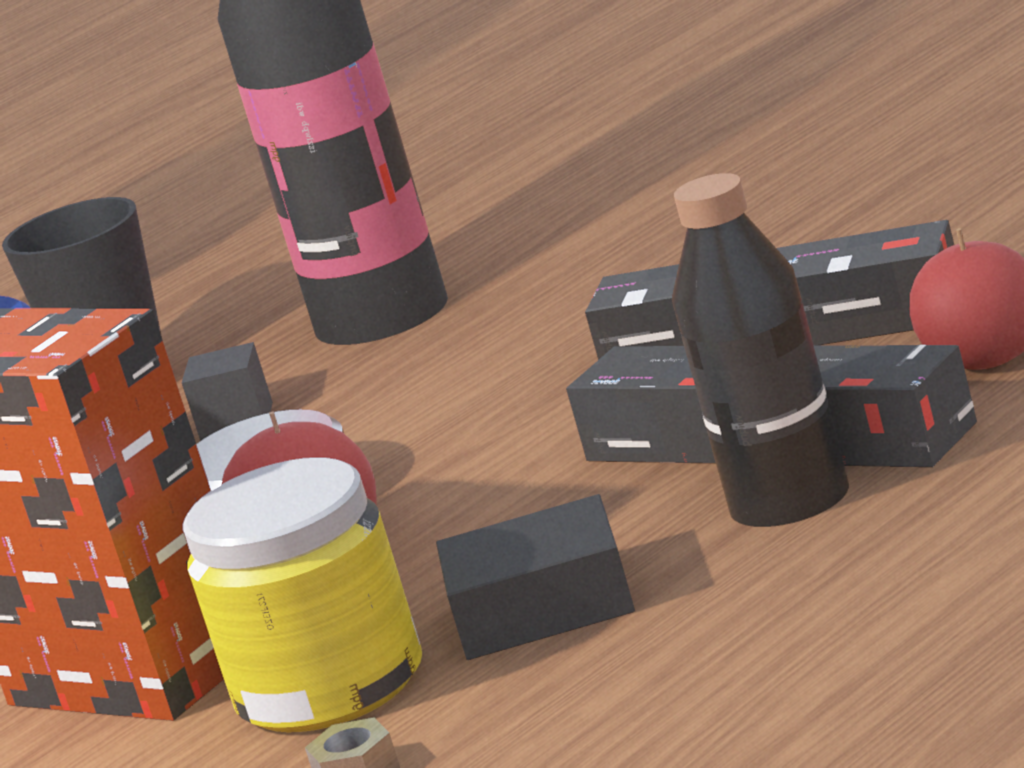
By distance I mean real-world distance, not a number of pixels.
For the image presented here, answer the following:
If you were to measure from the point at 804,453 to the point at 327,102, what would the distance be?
1.409ft

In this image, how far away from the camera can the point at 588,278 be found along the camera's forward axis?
204.7 centimetres

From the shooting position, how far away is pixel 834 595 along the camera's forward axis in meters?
1.611

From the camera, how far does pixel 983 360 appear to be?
1.770 meters

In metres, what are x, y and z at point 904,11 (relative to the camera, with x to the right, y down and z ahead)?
(0.242, -0.229, 2.331)

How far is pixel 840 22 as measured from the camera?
234.5cm

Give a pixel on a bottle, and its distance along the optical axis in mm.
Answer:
(753, 362), 1660 mm

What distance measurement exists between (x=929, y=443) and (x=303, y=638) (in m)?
0.304

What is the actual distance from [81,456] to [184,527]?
0.054m

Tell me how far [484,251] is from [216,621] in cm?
55.5

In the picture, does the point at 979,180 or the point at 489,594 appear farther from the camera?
the point at 979,180

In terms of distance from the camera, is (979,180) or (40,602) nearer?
(40,602)

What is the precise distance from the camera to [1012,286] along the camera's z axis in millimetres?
1760

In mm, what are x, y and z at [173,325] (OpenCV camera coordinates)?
(-193, -33, 2157)

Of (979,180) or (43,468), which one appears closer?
(43,468)

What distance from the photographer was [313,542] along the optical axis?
5.230ft

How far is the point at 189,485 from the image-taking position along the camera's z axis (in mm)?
1677

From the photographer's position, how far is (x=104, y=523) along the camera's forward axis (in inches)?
64.41
